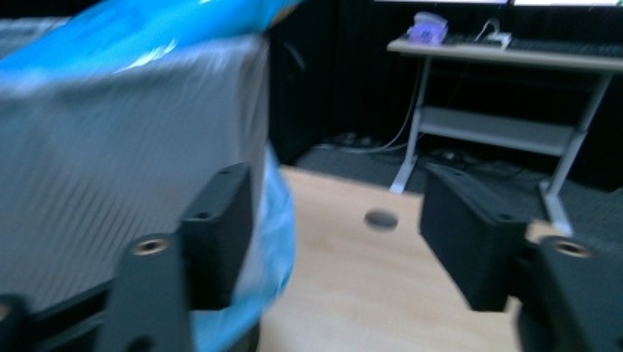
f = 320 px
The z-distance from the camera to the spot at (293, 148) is 6.0 feet.
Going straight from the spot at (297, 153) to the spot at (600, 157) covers 5.1 feet.
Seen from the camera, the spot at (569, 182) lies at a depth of 5.7 feet.
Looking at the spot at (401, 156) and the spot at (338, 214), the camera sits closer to the spot at (338, 214).
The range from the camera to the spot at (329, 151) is 6.8 feet.
